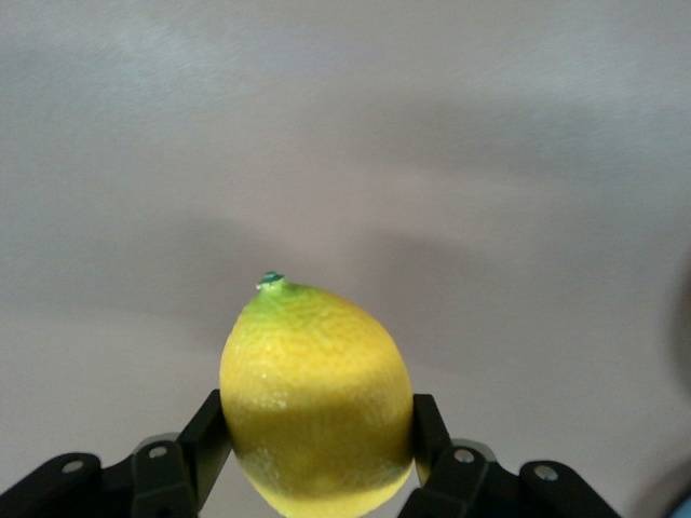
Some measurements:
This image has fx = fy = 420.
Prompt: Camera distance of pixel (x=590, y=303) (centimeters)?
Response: 24.9 centimeters

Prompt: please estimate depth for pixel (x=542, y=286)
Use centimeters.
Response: 24.5 centimeters

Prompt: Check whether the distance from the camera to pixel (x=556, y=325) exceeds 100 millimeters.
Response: yes

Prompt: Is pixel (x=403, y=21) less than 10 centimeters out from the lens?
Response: no

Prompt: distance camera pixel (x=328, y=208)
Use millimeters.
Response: 227 millimeters

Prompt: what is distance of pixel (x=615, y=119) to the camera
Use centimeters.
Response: 21.1 centimeters

